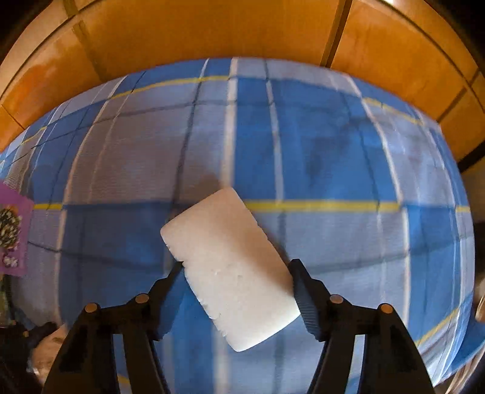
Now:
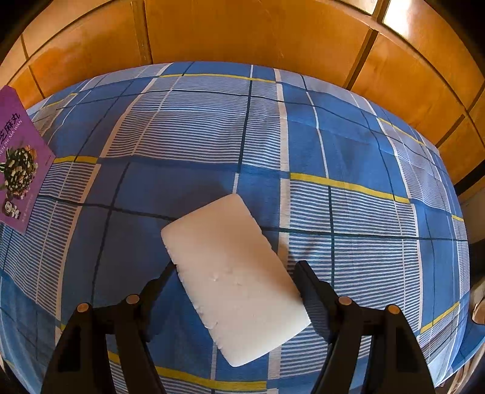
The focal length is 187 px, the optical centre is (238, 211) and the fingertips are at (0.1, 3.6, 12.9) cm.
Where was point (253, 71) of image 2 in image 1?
[206, 67]
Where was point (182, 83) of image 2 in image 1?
[129, 103]
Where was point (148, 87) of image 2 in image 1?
[99, 115]
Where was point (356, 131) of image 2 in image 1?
[331, 125]
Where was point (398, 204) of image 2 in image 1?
[383, 214]
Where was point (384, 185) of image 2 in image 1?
[364, 193]
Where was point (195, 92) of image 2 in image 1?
[140, 113]
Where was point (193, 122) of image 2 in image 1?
[136, 152]
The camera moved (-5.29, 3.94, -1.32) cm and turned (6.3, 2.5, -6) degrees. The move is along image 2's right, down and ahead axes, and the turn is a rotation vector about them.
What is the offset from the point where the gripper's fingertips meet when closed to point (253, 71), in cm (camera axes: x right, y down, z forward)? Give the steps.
Match in image 1: (206, 67)
Lens distortion: too large to triangulate
Depth by eye: about 21.5 cm
Right of the camera: about 2.2 cm
Down from the camera: about -20.5 cm
Offset = (right, down, depth) - fingertips = (2.2, -20.5, 21.5) - (0.1, 3.6, 12.9) = (2.1, -24.1, 8.6) cm
Between the fingers? no
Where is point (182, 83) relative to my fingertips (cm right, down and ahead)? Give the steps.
Match in image 1: (129, 103)
Lens distortion: too large to triangulate
Depth by eye: about 18.9 cm
Right of the camera: about -7.2 cm
Down from the camera: about -16.4 cm
Offset = (right, down, depth) - fingertips = (-7.2, -16.4, 18.9) - (0.1, 3.6, 12.9) = (-7.3, -20.0, 6.0) cm
Between the fingers? no
